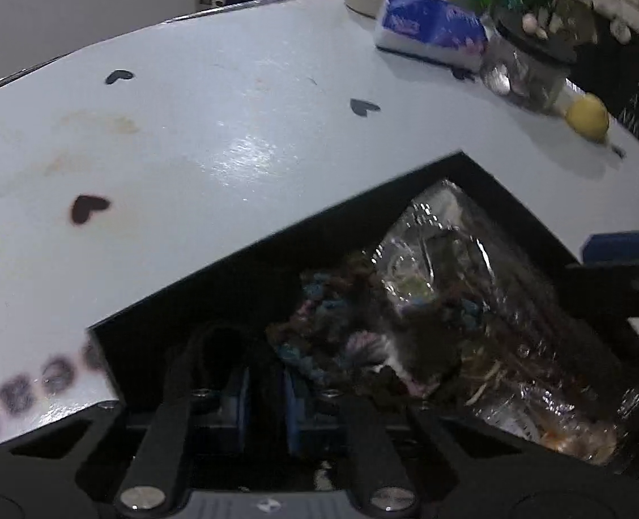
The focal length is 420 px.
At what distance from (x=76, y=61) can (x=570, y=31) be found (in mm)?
1596

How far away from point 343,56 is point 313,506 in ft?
1.375

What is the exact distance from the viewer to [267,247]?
15.9 cm

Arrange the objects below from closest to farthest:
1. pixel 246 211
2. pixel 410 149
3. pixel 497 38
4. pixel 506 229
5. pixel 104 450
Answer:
pixel 104 450 → pixel 506 229 → pixel 246 211 → pixel 410 149 → pixel 497 38

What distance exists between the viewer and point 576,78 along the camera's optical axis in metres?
1.272

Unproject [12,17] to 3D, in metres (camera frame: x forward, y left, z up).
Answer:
(0.648, 0.666, 0.567)

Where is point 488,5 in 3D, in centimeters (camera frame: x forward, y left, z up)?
(142.1, -72.9, 104.1)

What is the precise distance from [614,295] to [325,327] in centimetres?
10.8

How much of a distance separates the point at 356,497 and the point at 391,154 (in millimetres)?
278

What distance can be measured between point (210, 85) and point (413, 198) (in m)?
0.226

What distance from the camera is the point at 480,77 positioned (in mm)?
422

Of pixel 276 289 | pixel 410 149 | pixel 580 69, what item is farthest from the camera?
pixel 580 69

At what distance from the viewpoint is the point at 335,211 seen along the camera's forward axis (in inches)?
6.85

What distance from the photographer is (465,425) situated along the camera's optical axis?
0.083 m

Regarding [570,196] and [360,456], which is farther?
[570,196]

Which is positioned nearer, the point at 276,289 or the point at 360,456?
the point at 360,456

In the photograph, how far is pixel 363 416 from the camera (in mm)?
89

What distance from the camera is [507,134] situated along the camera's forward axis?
1.176 ft

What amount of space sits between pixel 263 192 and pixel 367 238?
3.96 inches

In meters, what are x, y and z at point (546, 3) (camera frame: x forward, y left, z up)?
(1.327, -0.972, 1.051)

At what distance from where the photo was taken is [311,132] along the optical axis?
0.311 metres

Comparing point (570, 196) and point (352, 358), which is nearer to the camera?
point (352, 358)

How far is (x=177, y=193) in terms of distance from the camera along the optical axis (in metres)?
0.256
